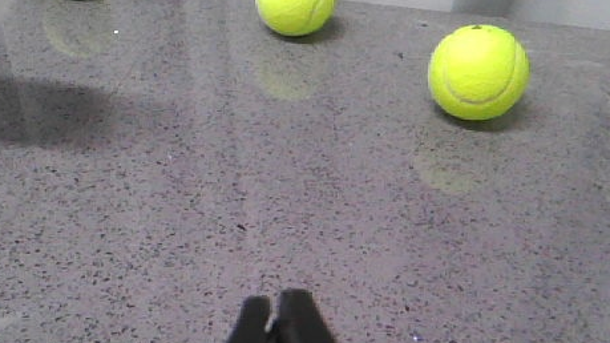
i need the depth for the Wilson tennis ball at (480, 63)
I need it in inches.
17.3
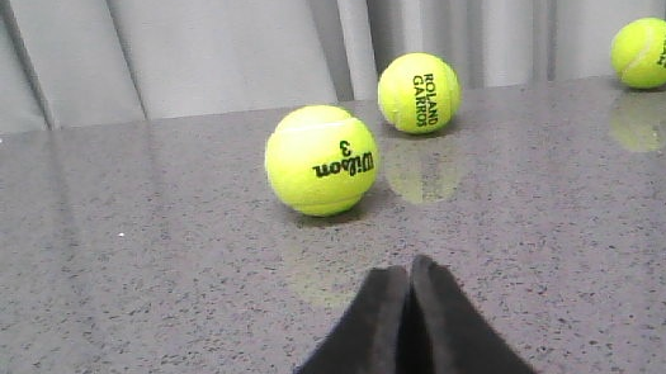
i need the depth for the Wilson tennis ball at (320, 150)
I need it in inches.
13.9
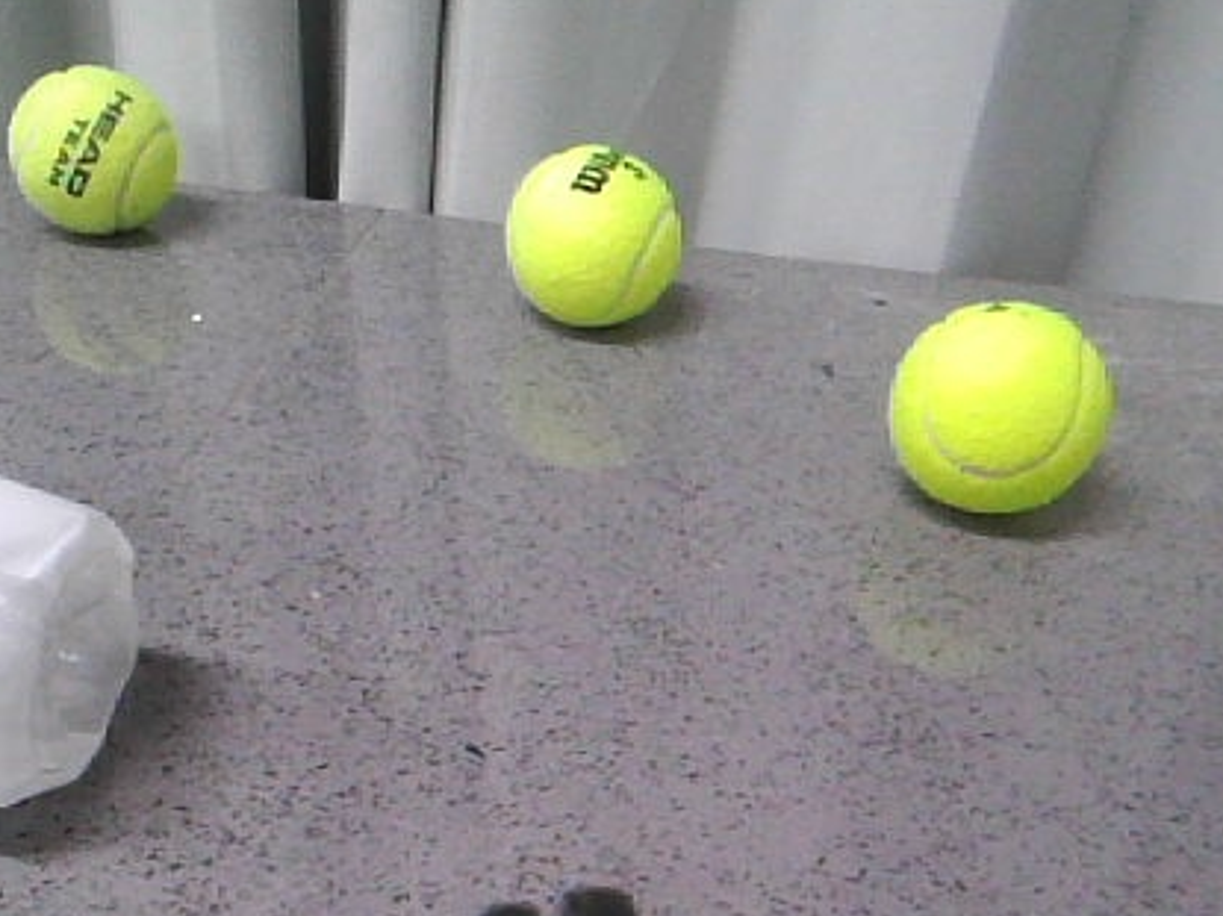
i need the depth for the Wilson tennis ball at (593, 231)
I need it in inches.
21.1
